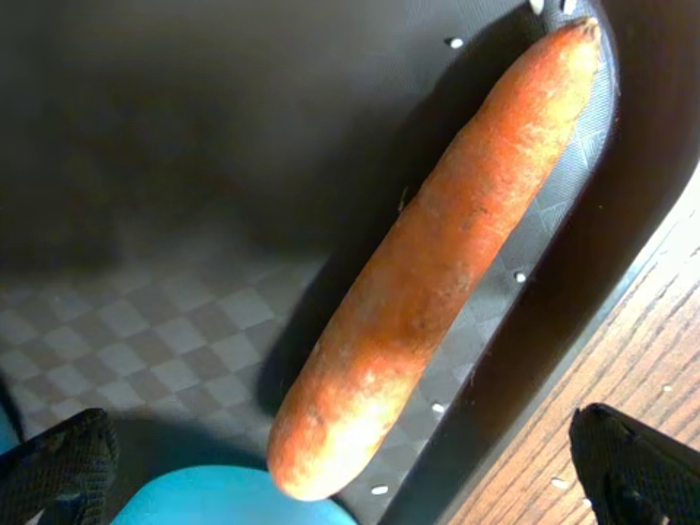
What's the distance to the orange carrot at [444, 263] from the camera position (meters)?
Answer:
The depth is 0.096 m.
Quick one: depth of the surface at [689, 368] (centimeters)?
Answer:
Looks like 12.9 cm.
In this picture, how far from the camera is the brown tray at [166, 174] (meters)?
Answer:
I'd estimate 0.114 m.
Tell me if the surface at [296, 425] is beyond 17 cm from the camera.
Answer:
nope
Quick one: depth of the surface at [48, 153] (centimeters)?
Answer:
Close to 11.5 cm.
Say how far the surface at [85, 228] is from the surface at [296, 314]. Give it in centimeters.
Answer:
Best guess: 6.1 cm.
